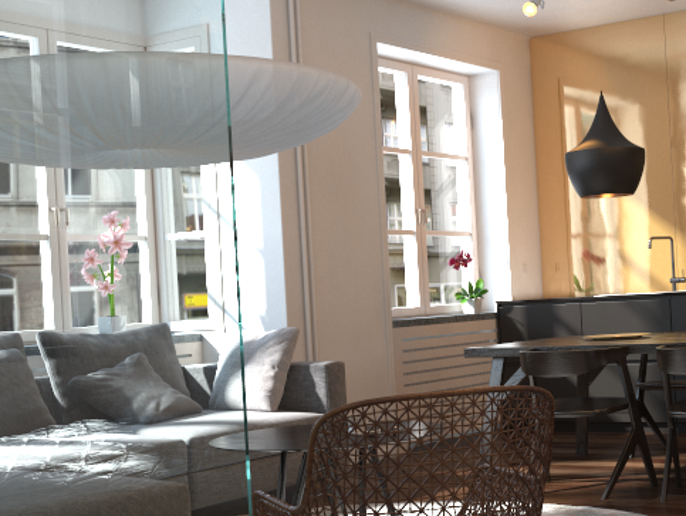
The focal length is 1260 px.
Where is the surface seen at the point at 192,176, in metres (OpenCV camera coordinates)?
(-0.28, -0.15, 2.39)

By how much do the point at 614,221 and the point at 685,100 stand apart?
97 cm

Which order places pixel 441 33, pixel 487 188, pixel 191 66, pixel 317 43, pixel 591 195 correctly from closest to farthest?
pixel 191 66
pixel 591 195
pixel 317 43
pixel 441 33
pixel 487 188

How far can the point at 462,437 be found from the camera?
304 centimetres

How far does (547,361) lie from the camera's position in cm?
560

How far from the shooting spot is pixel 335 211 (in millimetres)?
7210

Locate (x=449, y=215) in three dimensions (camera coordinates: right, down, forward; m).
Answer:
(4.77, -1.90, 55.95)

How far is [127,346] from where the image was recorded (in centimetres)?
251

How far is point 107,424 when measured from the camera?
8.34ft

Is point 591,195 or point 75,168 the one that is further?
point 591,195

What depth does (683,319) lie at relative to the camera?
25.1 feet

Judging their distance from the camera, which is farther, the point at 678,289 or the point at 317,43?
the point at 678,289

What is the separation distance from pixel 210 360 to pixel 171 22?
0.64m

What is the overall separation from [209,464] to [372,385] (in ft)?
16.5

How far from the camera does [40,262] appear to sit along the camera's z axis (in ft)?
8.72

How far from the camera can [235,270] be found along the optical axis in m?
2.33

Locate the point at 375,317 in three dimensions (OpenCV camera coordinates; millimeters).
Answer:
(196, 354, 7442)

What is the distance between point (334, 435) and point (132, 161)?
878 millimetres

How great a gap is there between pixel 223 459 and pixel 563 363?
3.43 metres

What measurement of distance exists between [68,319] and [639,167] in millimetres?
4198

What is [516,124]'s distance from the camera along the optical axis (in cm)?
890

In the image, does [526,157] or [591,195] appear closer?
[591,195]

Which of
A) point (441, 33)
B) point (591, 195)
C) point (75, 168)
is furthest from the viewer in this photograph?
point (441, 33)
